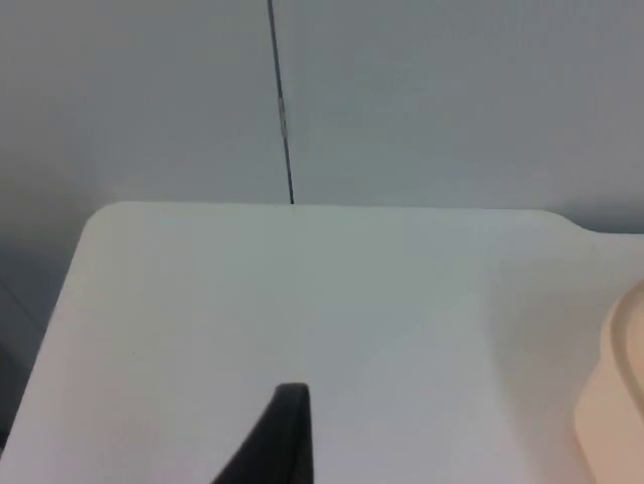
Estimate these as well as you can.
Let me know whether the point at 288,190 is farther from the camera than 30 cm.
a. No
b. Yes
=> b
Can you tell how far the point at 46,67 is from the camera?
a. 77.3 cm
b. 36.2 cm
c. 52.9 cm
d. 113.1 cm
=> c
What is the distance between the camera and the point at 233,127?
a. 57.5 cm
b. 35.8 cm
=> a
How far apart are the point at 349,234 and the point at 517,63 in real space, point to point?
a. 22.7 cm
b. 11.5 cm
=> a
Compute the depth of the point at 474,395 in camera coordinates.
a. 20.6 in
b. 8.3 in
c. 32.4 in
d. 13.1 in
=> a
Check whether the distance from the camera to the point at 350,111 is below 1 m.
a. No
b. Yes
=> b
